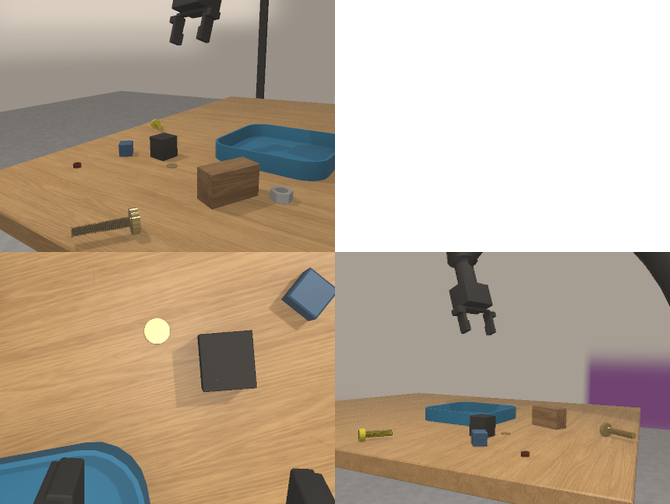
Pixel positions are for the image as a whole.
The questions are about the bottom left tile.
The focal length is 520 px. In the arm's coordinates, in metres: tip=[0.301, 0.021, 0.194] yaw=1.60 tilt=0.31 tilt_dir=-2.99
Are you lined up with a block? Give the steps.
Block: pixel (227, 361)
Where the gripper would land: (186, 415)
Offset right in the image ≈ 0.025 m
Offset up in the image ≈ 0.041 m
Image right, in the arm's axes = (cos(yaw), sin(yaw)) = (cos(1.60), sin(1.60)) = (-0.029, 1.000)
Image up, in the arm's axes = (-sin(yaw), cos(yaw)) = (-1.000, -0.029)
Move = offset right · image right + offset up · image up = 0.025 · (-0.029, 1.000) + 0.041 · (-1.000, -0.029) = (-0.042, 0.024) m
Target = tip + move = (0.301, 0.021) + (-0.042, 0.024) = (0.259, 0.045) m
Length of the move = √((-0.042)² + 0.024²) = 0.048 m
Lined up (within 0.02 m)? 0.048 ≥ 0.02, so no
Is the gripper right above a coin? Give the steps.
Coin: pixel (157, 330)
Where the gripper would land: (186, 415)
Offset right in the image ≈ -0.023 m
Offset up in the image ≈ 0.060 m
Image right, in the arm's axes = (cos(yaw), sin(yaw)) = (cos(1.60), sin(1.60)) = (-0.029, 1.000)
Image up, in the arm's axes = (-sin(yaw), cos(yaw)) = (-1.000, -0.029)
Move = offset right · image right + offset up · image up = -0.023 · (-0.029, 1.000) + 0.060 · (-1.000, -0.029) = (-0.059, -0.025) m
Target = tip + move = (0.301, 0.021) + (-0.059, -0.025) = (0.242, -0.004) m
Length of the move = √((-0.059)² + (-0.025)²) = 0.064 m
Lined up (within 0.02 m)? 0.064 ≥ 0.02, so no
